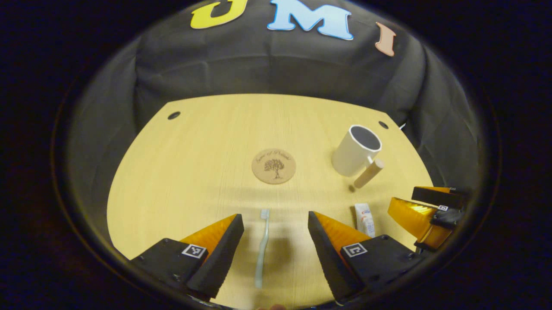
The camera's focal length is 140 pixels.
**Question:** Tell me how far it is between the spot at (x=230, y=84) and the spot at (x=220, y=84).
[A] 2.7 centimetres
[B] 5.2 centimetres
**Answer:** [B] 5.2 centimetres

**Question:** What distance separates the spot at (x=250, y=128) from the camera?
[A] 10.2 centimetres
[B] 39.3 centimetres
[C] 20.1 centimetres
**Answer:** [B] 39.3 centimetres

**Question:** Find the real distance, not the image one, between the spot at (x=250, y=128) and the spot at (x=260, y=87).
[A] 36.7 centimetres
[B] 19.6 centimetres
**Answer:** [A] 36.7 centimetres

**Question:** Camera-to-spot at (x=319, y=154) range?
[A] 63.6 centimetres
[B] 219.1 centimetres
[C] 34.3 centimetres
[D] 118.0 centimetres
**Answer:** [C] 34.3 centimetres

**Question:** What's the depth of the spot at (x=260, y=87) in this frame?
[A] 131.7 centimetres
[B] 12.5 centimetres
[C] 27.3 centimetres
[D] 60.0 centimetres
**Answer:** [D] 60.0 centimetres

